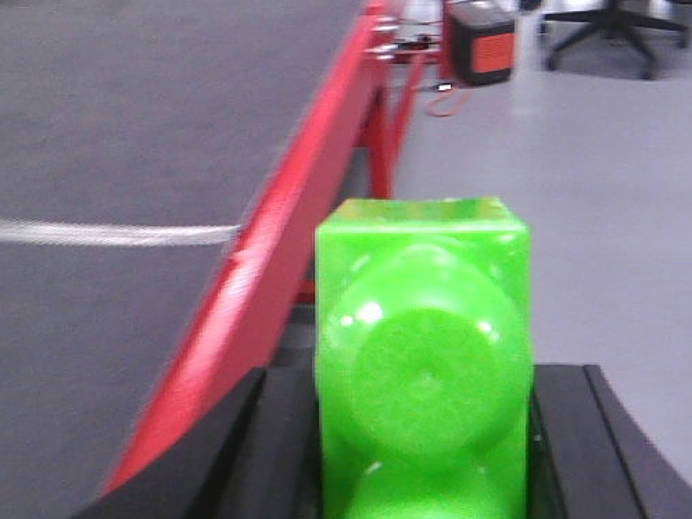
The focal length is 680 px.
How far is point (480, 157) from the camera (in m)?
2.26
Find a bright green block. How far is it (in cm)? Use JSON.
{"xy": [423, 371], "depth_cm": 9.5}
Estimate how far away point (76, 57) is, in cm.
102.4
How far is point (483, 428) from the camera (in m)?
0.10
